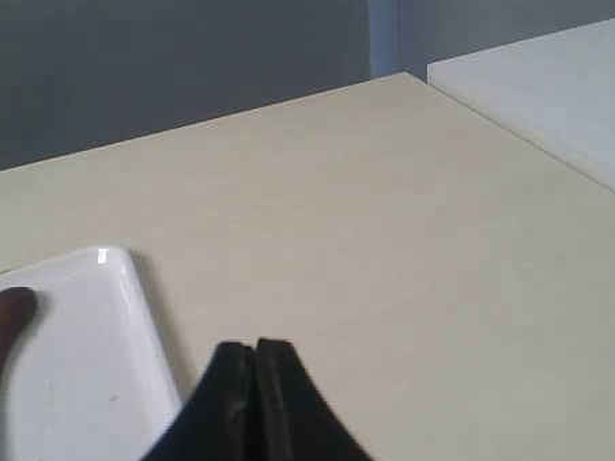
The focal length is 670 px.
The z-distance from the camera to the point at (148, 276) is 46.8 centimeters.
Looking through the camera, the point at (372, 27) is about 100.0 centimeters away.
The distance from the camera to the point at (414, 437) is 33.5 centimeters.
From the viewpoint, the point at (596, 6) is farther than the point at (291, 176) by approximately 25.4 centimeters.
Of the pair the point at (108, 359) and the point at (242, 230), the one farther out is the point at (242, 230).
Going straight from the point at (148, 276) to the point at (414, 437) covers 22.1 centimeters.
